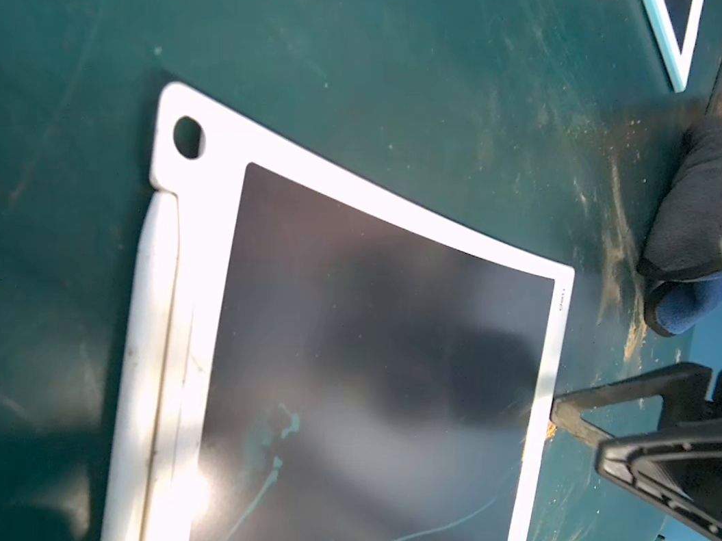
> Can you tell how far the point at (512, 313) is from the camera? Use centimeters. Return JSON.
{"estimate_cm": 22.9}
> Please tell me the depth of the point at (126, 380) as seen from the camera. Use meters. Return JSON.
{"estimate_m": 0.087}
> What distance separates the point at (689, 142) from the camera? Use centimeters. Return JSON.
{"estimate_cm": 43.5}
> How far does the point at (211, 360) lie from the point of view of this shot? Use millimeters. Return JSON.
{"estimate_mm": 102}
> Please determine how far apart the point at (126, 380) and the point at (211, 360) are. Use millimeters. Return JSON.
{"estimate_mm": 20}
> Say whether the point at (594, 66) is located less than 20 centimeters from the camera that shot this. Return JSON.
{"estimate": false}
